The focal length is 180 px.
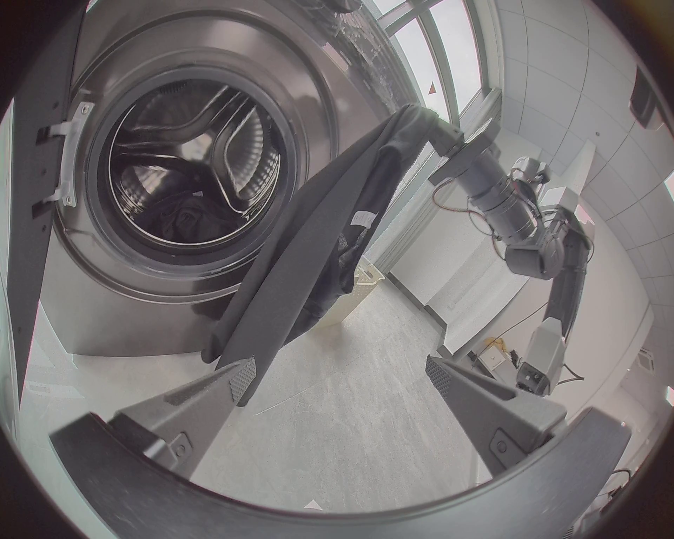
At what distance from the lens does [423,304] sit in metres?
2.238

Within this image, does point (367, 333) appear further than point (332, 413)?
Yes

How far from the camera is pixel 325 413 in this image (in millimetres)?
488

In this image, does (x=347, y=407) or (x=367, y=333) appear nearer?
(x=347, y=407)

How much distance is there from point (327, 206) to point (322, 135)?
0.544 ft

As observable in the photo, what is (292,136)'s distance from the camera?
0.225m

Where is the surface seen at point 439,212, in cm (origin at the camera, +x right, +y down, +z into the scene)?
(129.5, -71.4, 204.5)

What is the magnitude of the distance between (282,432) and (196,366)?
0.290 metres

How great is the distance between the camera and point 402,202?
1728mm

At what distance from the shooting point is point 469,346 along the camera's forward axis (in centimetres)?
141.4

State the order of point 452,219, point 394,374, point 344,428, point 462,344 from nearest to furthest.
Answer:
point 344,428 < point 394,374 < point 462,344 < point 452,219

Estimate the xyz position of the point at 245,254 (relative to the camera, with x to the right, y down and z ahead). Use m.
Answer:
(-0.170, -0.028, 0.321)

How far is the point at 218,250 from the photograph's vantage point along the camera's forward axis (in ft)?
1.077

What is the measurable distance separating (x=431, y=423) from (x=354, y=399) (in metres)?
0.489

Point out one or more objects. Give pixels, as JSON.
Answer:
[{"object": "shirt", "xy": [309, 245]}]

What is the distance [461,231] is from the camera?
1.933 meters

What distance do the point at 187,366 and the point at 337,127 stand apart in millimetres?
633

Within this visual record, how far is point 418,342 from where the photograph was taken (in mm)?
1359
